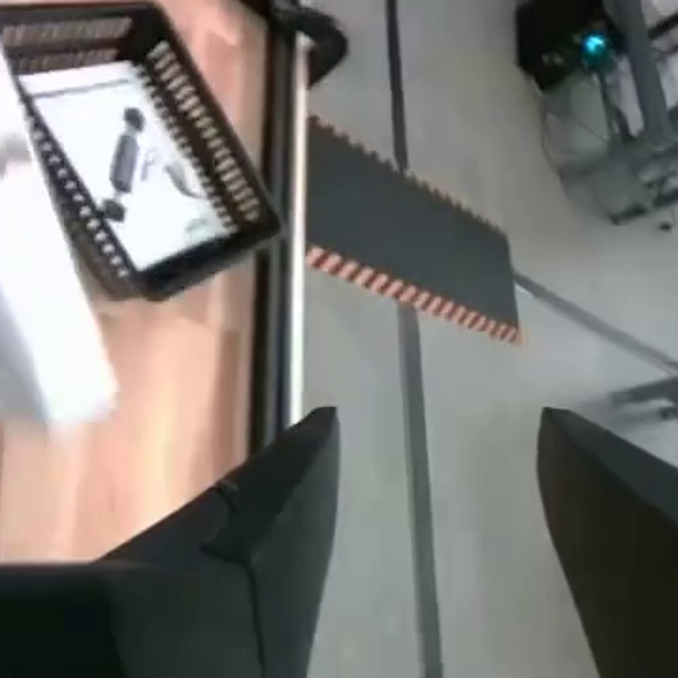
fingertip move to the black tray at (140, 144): 0.16 metres left, 0.03 metres up, 0.27 metres forward
